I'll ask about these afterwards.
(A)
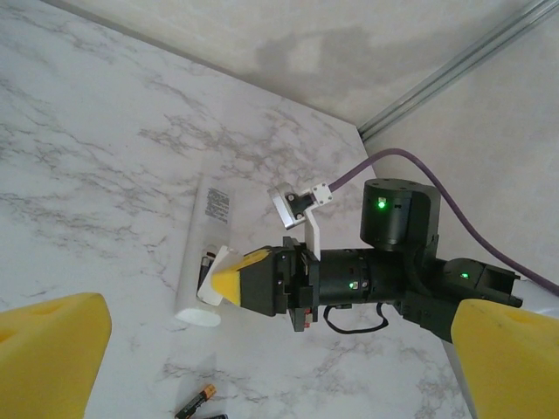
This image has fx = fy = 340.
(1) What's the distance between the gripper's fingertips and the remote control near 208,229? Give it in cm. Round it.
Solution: 31
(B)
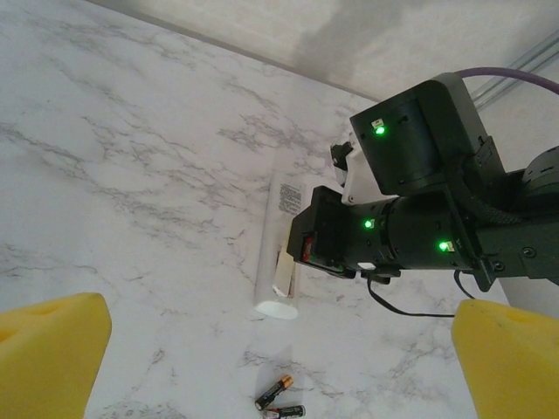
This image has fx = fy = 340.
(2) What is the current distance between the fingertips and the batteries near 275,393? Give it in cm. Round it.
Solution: 27
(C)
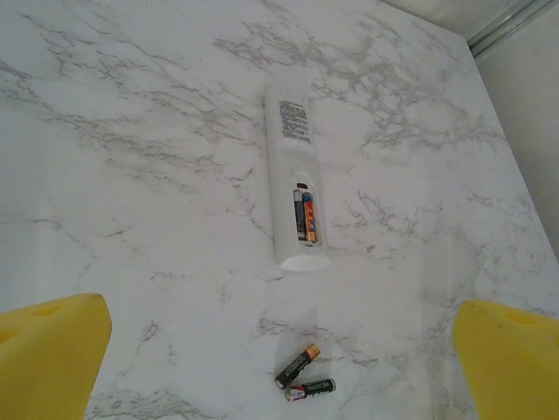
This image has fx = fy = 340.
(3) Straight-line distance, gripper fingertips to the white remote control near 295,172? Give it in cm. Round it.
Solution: 23
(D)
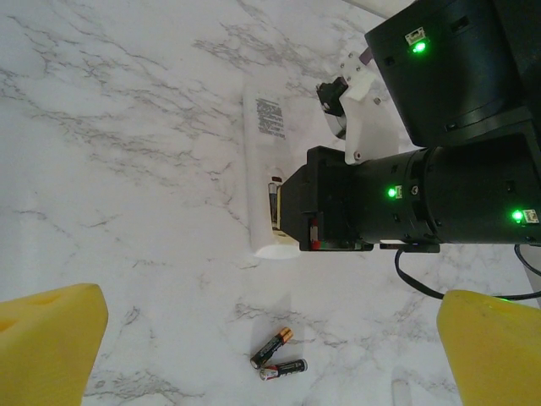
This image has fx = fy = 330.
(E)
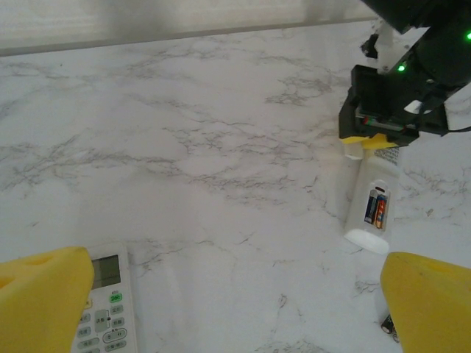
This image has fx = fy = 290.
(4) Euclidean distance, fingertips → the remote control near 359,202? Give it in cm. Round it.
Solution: 28
